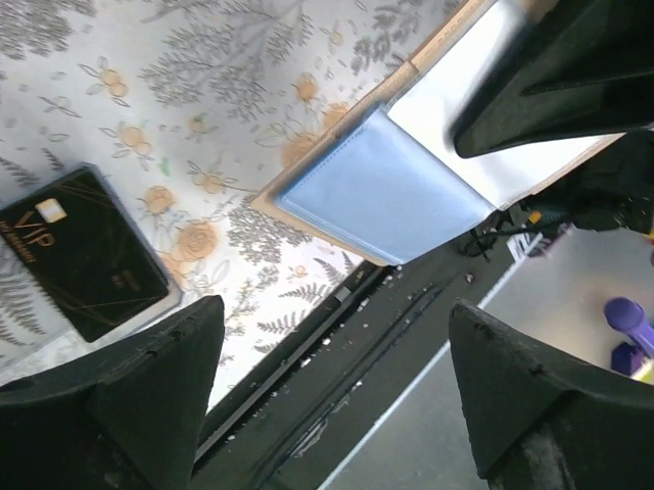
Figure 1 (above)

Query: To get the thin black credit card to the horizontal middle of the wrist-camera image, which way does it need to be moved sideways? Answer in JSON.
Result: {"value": "right"}
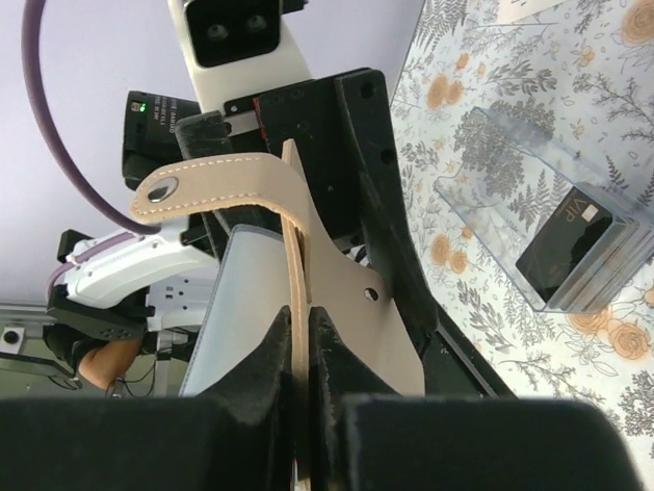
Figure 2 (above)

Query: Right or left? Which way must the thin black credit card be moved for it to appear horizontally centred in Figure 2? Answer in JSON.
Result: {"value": "left"}
